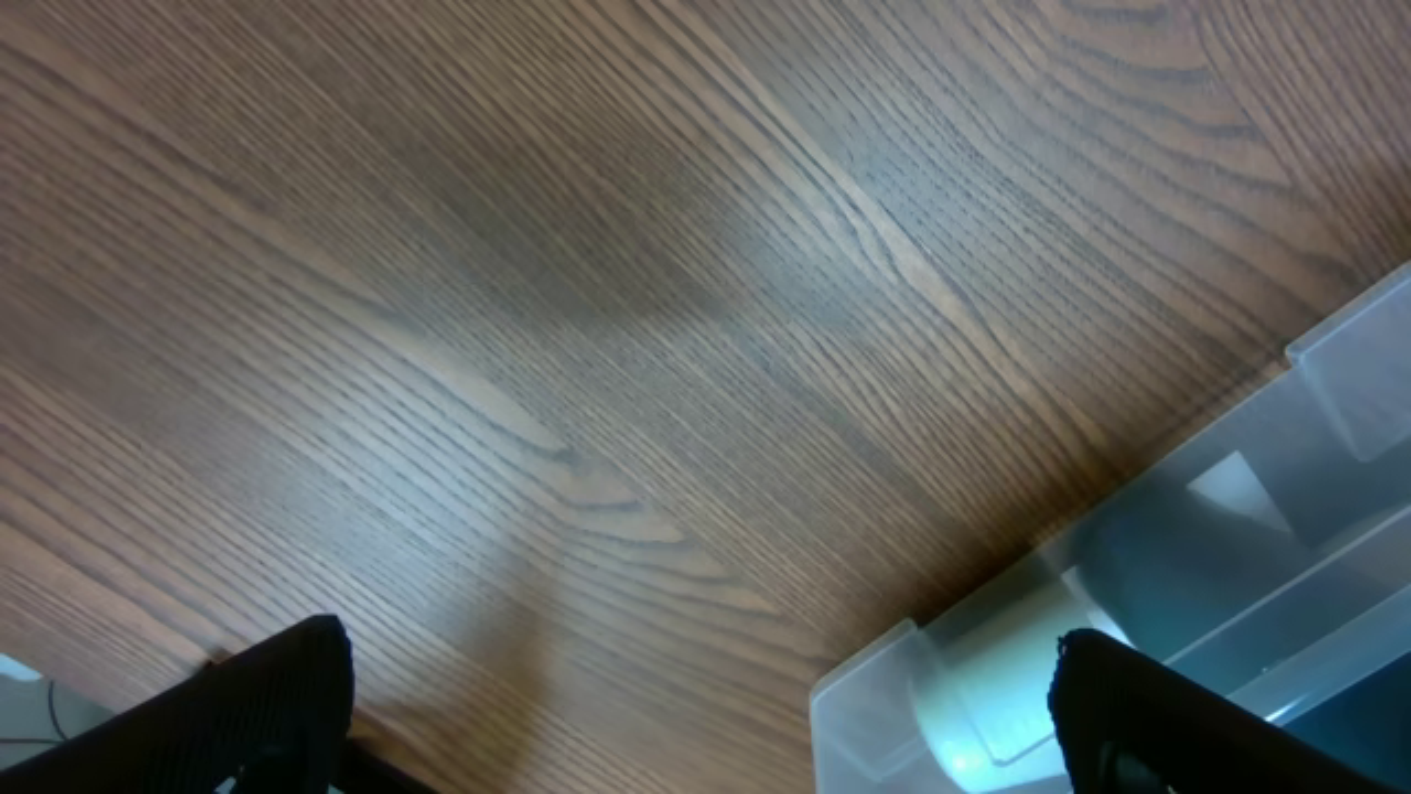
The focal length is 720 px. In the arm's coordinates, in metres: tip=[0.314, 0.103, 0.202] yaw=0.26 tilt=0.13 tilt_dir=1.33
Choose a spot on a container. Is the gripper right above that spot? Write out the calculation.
Container: at (1257, 503)
Where the gripper would land: (676, 307)
Gap right in the image ≈ 0.270 m
Gap up in the image ≈ -0.091 m
Image right, in the arm's axes = (cos(yaw), sin(yaw)) = (cos(0.26), sin(0.26)) = (0.966, 0.257)
Image up, in the arm's axes = (-sin(yaw), cos(yaw)) = (-0.257, 0.966)
Move = gap right · image right + gap up · image up = 0.270 · (0.966, 0.257) + (-0.091) · (-0.257, 0.966) = (0.284, -0.019) m
Goal = tip + move = (0.314, 0.103) + (0.284, -0.019) = (0.598, 0.084) m
Length of the move = √(0.284² + (-0.019)²) = 0.285 m
Lined up (within 0.02 m)? 0.285 ≥ 0.02, so no
